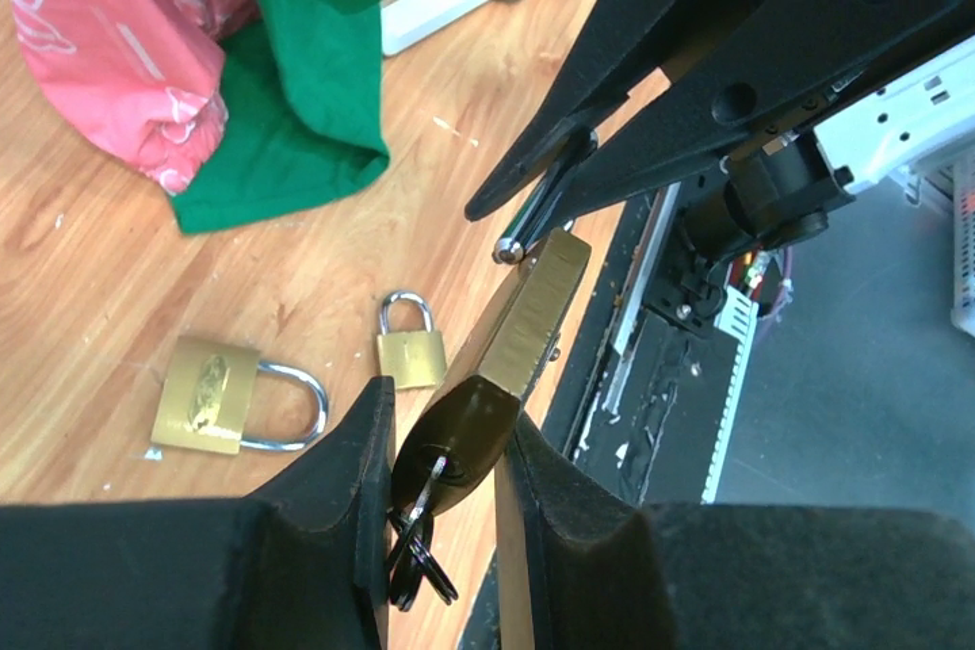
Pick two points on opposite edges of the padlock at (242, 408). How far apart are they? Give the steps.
Real size ~ 6.4 cm
Edge pixels: (233, 453), (254, 351)
Size in the image = sqrt((254 - 233)**2 + (453 - 351)**2) = 104 px
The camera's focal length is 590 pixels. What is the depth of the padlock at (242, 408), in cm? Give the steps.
Depth = focal length * real size / size in the image = 590 * 6.4 / 104 = 36.3 cm
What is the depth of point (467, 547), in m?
0.396
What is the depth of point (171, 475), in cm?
34.6
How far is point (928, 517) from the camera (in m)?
0.034
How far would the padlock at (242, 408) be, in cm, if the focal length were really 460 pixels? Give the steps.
Depth = focal length * real size / size in the image = 460 * 6.4 / 104 = 28.3 cm
